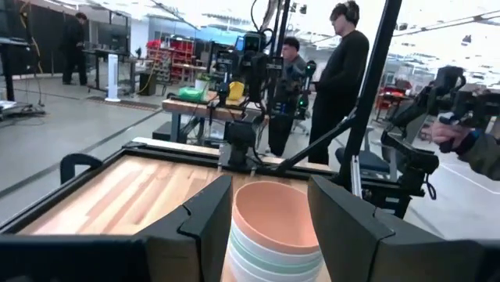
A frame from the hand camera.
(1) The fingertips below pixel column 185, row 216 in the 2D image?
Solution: No
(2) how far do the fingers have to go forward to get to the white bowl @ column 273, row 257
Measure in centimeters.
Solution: Approx. 15.5 centimeters
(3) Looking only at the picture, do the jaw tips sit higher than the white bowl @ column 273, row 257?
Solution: Yes
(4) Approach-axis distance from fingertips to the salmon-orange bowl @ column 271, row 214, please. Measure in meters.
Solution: Approx. 0.272 meters
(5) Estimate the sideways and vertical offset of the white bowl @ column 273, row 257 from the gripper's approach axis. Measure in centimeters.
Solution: Right by 1.7 centimeters, down by 18.9 centimeters
